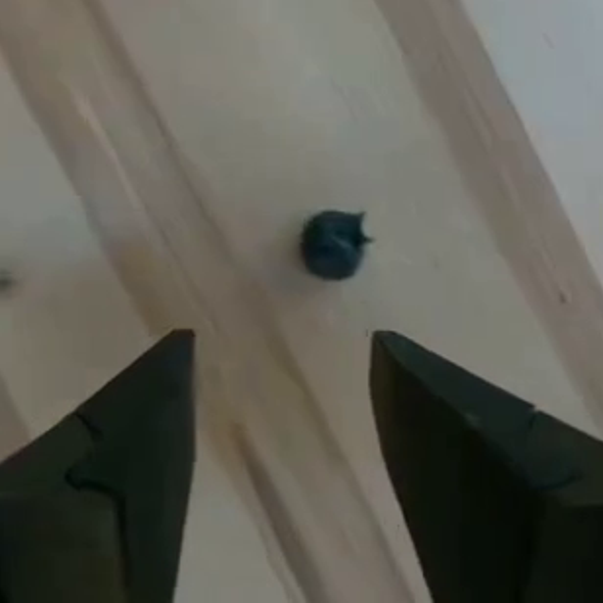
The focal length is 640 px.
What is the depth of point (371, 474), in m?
0.148
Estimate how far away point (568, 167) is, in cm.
15.3
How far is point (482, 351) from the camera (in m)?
0.151
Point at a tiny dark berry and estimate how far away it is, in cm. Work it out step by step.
Location: (335, 241)
Edge pixels: (334, 210), (334, 278)
Size in the image = 278 - 210 = 68 px
Real size ~ 1.6 cm
Depth = focal length * real size / size in the image = 640 * 1.6 / 68 = 15.1 cm
